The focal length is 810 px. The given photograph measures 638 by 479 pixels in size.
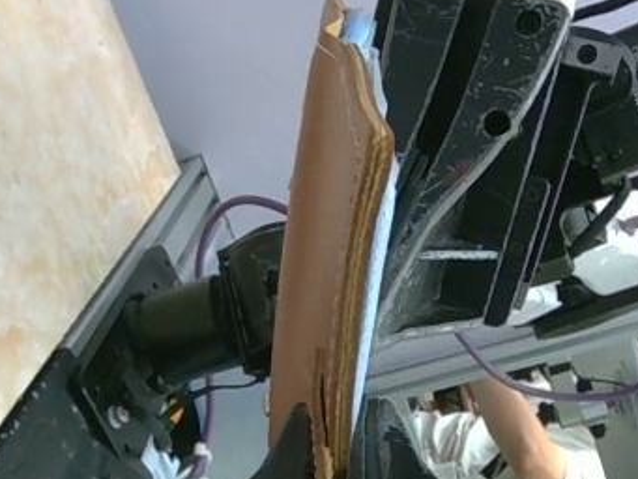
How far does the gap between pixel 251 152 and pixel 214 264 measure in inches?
4.92

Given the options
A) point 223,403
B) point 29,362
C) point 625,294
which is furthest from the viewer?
point 223,403

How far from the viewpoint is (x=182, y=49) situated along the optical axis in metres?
0.764

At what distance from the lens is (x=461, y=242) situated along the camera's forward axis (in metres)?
0.252

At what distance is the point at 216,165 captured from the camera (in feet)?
2.667

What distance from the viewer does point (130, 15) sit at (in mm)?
754

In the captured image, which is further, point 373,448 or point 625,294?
point 625,294

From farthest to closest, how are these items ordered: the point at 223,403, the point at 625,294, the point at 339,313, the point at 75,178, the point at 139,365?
the point at 223,403, the point at 625,294, the point at 75,178, the point at 139,365, the point at 339,313

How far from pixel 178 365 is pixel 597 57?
337 mm

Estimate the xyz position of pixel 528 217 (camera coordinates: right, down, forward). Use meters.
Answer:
(0.067, -0.007, 0.256)

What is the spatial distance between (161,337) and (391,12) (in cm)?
30.6

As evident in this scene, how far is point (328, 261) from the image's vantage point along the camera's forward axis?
112 mm

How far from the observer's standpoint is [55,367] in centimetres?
43.4

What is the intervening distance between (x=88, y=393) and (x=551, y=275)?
0.254 meters

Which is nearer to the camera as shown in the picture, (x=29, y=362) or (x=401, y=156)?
(x=401, y=156)

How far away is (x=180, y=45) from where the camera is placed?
76.3cm

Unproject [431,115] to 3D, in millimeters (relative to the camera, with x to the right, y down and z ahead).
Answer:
(33, -36, 238)

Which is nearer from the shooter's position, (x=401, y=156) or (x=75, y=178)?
(x=401, y=156)

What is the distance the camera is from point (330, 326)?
0.111 meters

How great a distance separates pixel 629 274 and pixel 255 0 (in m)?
0.408

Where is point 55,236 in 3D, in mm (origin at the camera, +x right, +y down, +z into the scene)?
(-155, -1, 484)

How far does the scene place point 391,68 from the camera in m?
0.246

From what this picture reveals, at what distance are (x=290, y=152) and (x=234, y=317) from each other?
337 mm
